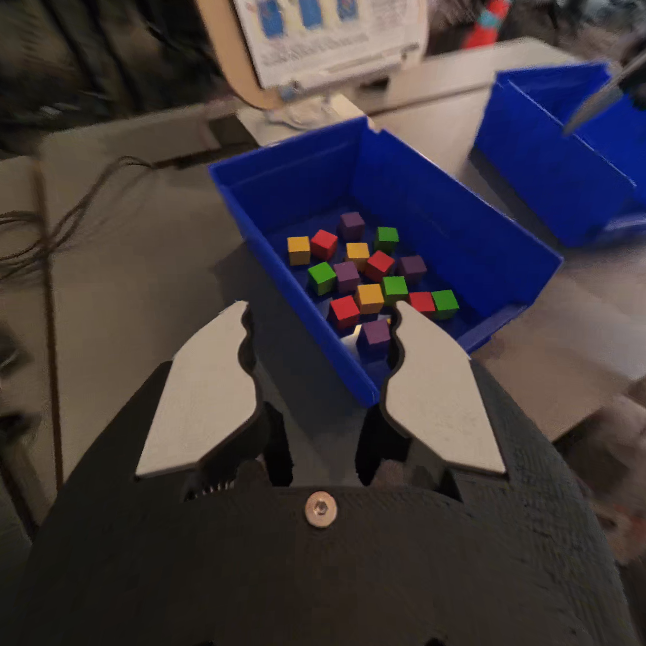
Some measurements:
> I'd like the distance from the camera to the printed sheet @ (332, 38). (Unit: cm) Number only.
36.4
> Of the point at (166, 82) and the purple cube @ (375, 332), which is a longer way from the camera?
point at (166, 82)
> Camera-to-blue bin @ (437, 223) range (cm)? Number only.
31.8
